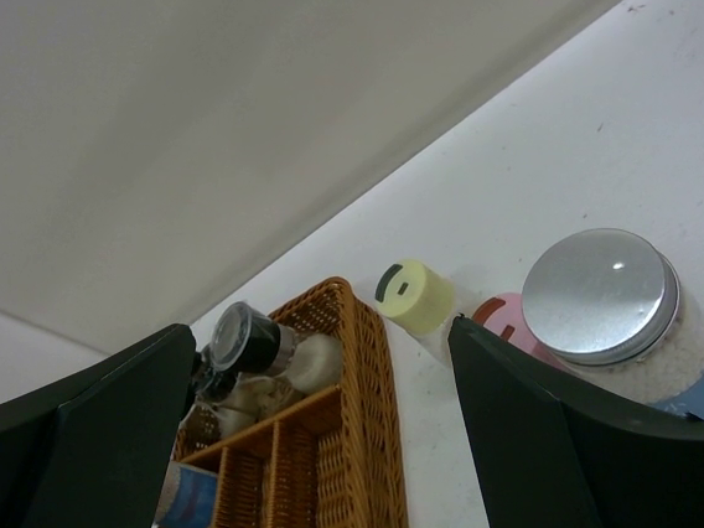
1. is the camera less than 30 inches away from the spot at (114, 119)
yes
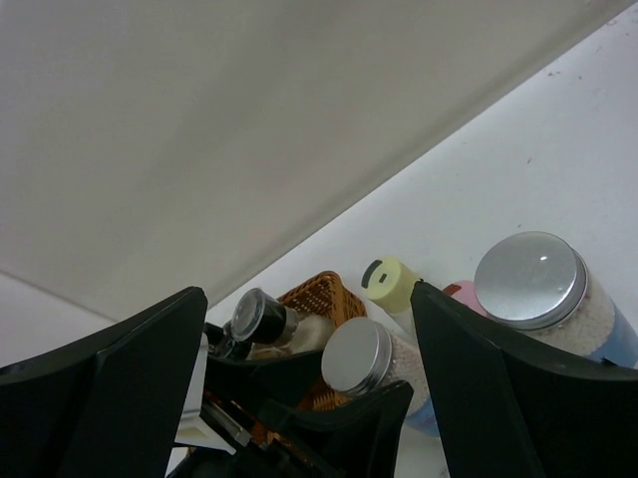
2. is the camera less than 8.7 inches away from the spot at (216, 344)
no
